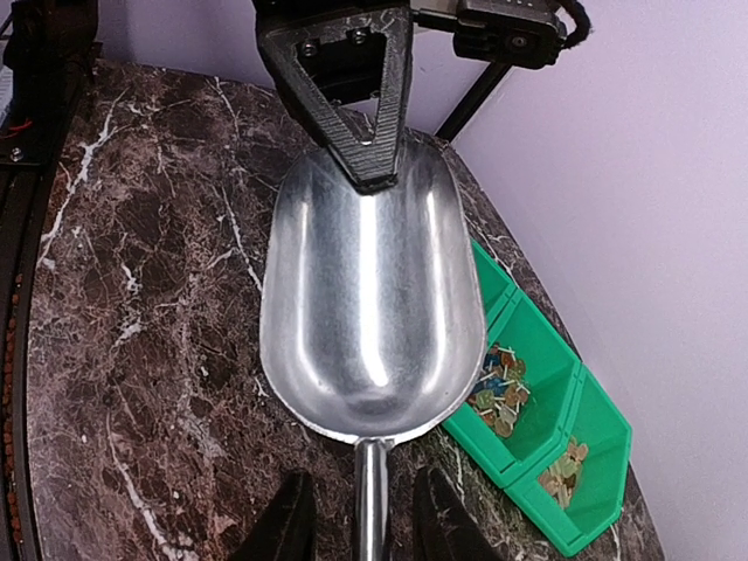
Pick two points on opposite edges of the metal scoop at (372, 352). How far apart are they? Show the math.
Real size ~ 5.9 cm
Edge pixels: (264, 368), (483, 336)
Apparent size = sqrt((483 - 264)**2 + (368 - 336)**2) = 221 px
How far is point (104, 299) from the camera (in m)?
0.27
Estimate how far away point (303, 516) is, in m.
0.08
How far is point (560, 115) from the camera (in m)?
0.65
